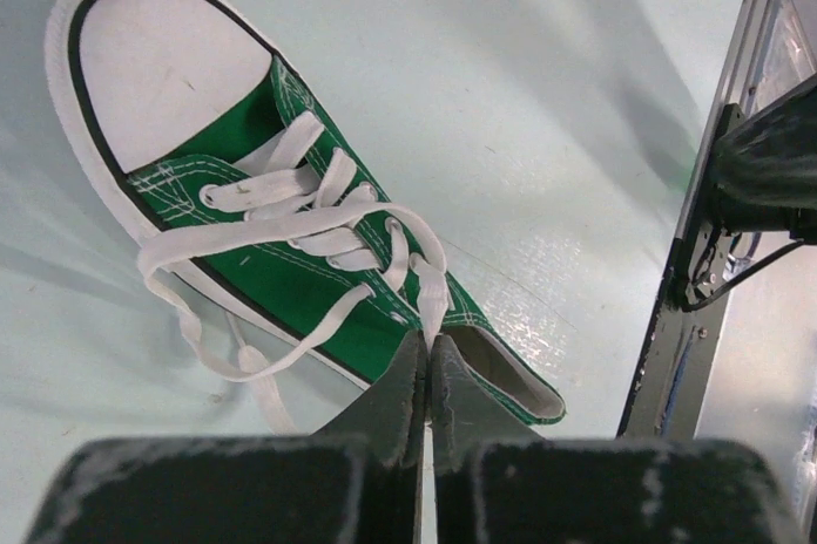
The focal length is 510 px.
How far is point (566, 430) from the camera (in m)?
0.381
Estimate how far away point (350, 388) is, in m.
0.265
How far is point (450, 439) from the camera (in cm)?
7.7
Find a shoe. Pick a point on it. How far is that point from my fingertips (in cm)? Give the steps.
Where the fingertips would meet: pixel (429, 342), depth ≈ 14.9 cm
Shoe: pixel (231, 181), depth ≈ 18.0 cm
Forward = object depth - fingertip depth = 18.0 - 14.9 = 3.1 cm
Right of the fingertips ≈ -7.1 cm
Down from the fingertips ≈ -5.4 cm
Distance = sqrt(forward^2 + right^2 + down^2) = sqrt(3.1^2 + (-7.1)^2 + (-5.4)^2) = 9.4 cm
